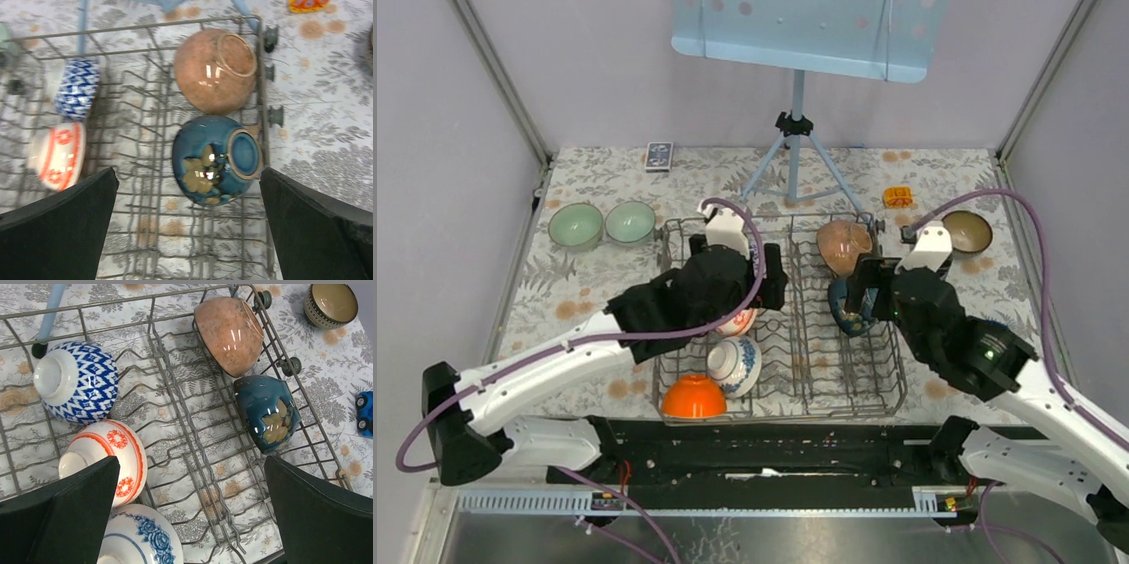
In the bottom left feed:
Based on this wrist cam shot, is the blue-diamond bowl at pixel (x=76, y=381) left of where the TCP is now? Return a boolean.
true
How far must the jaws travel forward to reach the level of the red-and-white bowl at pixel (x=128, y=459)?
7.3 cm from the fingertips.
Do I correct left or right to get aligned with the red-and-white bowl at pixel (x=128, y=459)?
Should be left.
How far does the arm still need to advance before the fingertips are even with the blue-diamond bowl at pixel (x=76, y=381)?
I'd say 14.6 cm.
